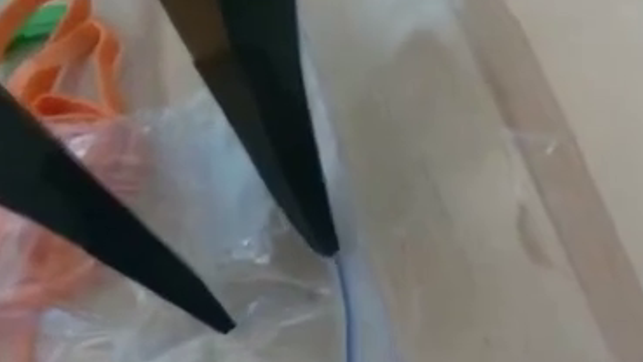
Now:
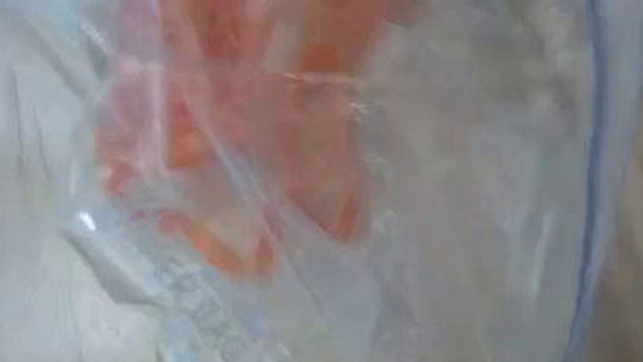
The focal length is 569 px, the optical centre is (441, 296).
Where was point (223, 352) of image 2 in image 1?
out of view
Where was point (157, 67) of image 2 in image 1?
out of view
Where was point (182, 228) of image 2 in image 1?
out of view
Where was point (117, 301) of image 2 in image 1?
out of view
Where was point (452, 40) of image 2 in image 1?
[133, 320]
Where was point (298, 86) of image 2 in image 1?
out of view
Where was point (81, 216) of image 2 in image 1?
out of view
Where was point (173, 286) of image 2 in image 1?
out of view
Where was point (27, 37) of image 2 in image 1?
out of view
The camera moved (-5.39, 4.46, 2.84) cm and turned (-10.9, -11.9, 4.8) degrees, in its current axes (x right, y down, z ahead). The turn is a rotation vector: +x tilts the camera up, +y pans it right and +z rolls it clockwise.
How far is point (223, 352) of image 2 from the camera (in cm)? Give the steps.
Same point in image 1: out of view, so can't triangulate
Estimated depth: about 15.8 cm
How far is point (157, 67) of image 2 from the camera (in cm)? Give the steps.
Same point in image 1: out of view, so can't triangulate
Estimated depth: about 17.6 cm
